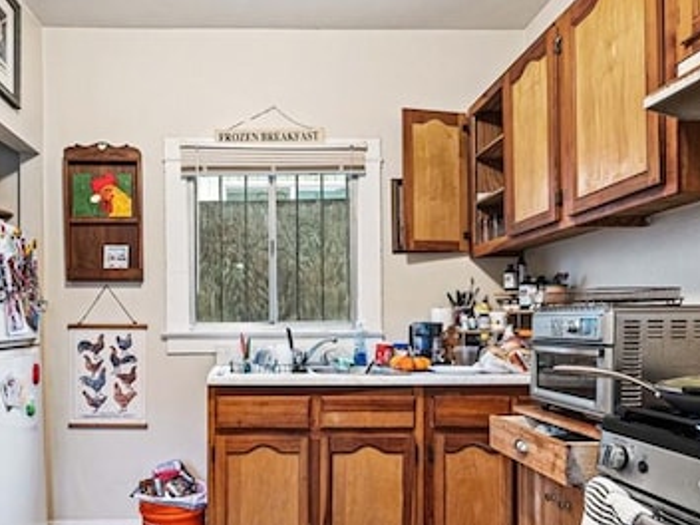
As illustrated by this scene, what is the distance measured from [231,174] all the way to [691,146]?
6.79 feet

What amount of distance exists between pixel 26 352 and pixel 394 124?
2.26 metres

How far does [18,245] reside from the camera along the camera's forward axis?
229 cm

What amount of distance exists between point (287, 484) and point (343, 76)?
2186mm

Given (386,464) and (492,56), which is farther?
(492,56)

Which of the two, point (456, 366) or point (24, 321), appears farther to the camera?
point (456, 366)

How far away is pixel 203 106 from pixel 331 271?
3.77 ft

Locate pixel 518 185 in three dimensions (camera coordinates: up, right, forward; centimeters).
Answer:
(31, 70, 264)

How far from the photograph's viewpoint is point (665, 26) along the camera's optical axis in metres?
1.82

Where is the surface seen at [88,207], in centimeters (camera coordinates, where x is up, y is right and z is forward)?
(30, -142, 286)

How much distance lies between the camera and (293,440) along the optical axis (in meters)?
2.33

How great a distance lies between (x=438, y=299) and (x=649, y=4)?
1.70 metres

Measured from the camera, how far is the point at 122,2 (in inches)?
109

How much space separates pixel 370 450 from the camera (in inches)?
94.3

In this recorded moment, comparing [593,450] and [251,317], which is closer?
[593,450]

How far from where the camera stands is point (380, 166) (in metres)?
3.24

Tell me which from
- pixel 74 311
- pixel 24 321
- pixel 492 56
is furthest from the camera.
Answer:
pixel 492 56

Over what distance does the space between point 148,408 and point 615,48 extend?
2541mm

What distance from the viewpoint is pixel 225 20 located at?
9.97ft

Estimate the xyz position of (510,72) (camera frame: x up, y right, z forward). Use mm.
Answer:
(824, 677, 2752)

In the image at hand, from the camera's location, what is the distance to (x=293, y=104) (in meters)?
3.16

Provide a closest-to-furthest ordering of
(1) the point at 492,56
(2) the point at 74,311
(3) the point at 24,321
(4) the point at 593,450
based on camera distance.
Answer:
(4) the point at 593,450
(3) the point at 24,321
(2) the point at 74,311
(1) the point at 492,56

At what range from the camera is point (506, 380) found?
8.31ft
